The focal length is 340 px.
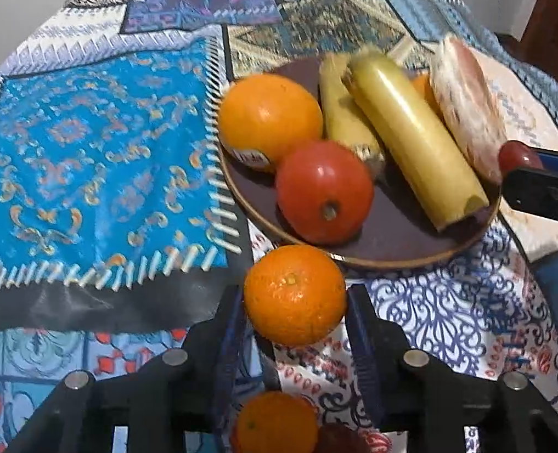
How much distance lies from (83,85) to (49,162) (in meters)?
0.111

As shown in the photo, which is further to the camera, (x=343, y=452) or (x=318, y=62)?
(x=318, y=62)

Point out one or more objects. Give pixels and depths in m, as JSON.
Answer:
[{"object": "small mandarin", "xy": [294, 295], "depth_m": 0.107}, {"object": "red tomato", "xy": [324, 191], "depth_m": 0.147}, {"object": "dark red fruit", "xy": [343, 446], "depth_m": 0.123}, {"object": "brown plate", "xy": [406, 247], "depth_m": 0.175}, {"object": "patterned tablecloth", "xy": [76, 161], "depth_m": 0.202}]

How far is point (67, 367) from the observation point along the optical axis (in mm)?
136

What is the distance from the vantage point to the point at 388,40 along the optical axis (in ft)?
1.085

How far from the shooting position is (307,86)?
0.795ft

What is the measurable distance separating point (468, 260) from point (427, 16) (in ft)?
1.259

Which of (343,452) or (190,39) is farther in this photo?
(190,39)

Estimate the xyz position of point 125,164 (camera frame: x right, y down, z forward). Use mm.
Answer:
(-103, -40, 206)

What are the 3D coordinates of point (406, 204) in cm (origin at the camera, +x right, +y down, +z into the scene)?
(7.8, -1.3, 19.7)

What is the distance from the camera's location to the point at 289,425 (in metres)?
0.114

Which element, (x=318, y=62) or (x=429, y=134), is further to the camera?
(x=318, y=62)

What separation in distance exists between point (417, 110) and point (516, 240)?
0.366ft

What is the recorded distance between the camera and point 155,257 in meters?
0.169

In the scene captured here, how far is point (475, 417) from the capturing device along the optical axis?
6.1 centimetres

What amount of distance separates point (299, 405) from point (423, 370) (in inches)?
2.68

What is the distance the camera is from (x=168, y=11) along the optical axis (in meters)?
0.332

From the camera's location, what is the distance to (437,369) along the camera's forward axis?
71 mm
